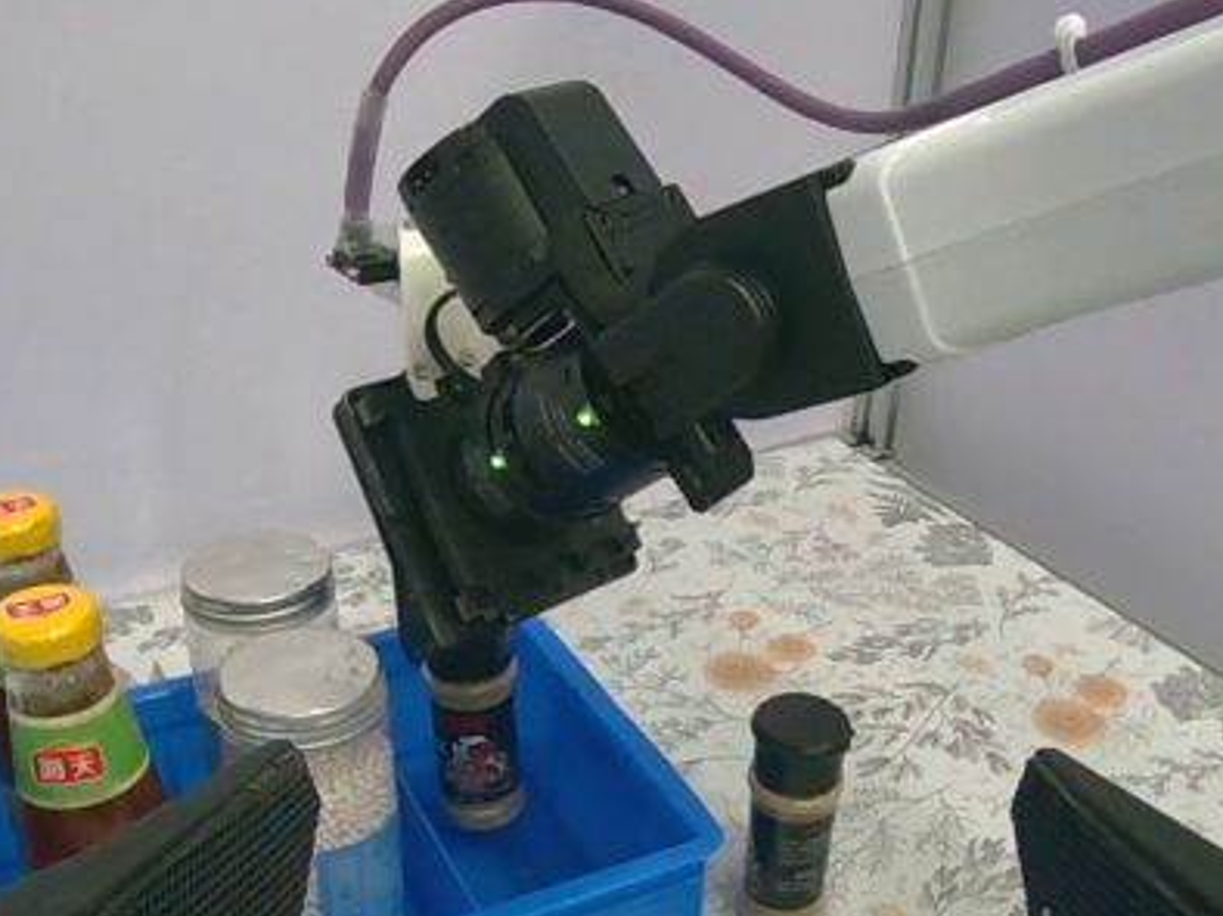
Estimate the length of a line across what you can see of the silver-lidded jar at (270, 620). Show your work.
Real size ≈ 5.7 cm
Endpoints: (184, 631), (335, 612)
Size in the image = √((335 − 184)² + (631 − 612)²) = 152 px
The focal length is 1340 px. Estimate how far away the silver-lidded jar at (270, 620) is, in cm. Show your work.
Distance from the camera = focal length × real size ÷ size in the image = 1340 × 5.7 ÷ 152 = 50.2 cm
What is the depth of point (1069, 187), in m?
0.31
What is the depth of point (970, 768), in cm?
69.2
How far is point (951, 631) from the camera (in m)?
0.80
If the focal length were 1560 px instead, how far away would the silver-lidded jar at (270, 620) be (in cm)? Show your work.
Distance from the camera = focal length × real size ÷ size in the image = 1560 × 5.7 ÷ 152 = 58.5 cm
